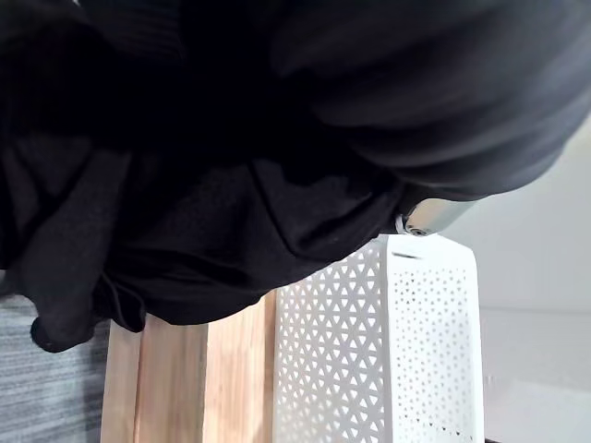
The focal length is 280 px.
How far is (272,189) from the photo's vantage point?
0.078 metres

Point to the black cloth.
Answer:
(204, 185)

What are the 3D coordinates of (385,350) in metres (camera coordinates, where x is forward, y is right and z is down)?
(0.238, 0.072, 0.102)

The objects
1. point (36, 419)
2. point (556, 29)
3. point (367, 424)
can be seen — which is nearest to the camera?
point (556, 29)

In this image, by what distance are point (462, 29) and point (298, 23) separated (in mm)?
25

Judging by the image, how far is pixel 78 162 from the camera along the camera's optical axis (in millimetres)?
71

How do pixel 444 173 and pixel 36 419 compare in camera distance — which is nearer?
pixel 444 173

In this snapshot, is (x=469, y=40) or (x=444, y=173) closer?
(x=469, y=40)

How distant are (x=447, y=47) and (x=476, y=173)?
31mm

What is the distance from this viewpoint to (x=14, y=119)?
0.216 feet

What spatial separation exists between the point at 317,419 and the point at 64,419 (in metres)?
0.549

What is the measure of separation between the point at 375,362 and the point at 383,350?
0.049 feet

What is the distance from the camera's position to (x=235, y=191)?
0.259 ft

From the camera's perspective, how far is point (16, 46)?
0.207 ft

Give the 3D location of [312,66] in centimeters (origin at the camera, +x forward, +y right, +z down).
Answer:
(4.8, 0.2, -2.8)

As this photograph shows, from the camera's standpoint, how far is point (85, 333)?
0.424 feet

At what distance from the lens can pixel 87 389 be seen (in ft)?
1.816

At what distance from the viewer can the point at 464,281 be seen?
1.346 ft
